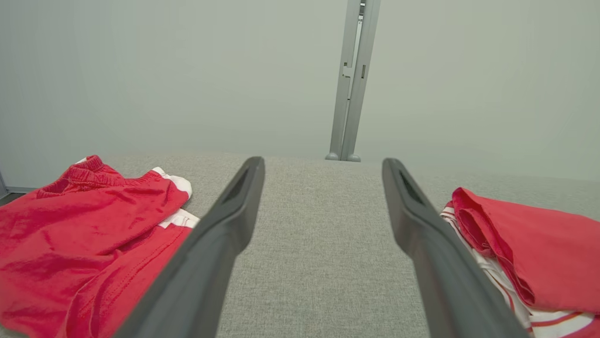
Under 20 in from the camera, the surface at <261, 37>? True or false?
False
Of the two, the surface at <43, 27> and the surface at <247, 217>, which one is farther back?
The surface at <43, 27>
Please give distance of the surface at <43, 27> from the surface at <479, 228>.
39.2 in
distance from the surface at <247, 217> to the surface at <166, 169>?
16.2 in
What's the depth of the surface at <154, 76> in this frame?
29.2 in
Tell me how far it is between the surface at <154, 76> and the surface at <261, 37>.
11.7 in
